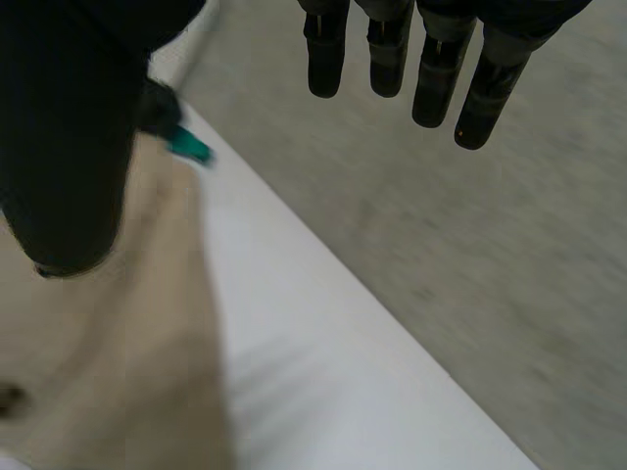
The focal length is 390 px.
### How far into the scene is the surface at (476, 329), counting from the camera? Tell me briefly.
From where the picture was taken, the surface at (476, 329) is about 63.0 centimetres away.

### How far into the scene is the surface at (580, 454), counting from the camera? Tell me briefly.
From where the picture was taken, the surface at (580, 454) is about 56.0 centimetres away.

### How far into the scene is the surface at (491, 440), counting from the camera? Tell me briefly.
From where the picture was taken, the surface at (491, 440) is about 56.3 centimetres away.

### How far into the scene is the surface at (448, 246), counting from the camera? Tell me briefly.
From where the picture was taken, the surface at (448, 246) is about 65.0 centimetres away.

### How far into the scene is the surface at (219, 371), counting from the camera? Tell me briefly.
From where the picture was taken, the surface at (219, 371) is about 35.4 centimetres away.

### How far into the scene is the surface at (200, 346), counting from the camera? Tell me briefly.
From where the picture was taken, the surface at (200, 346) is about 36.3 centimetres away.

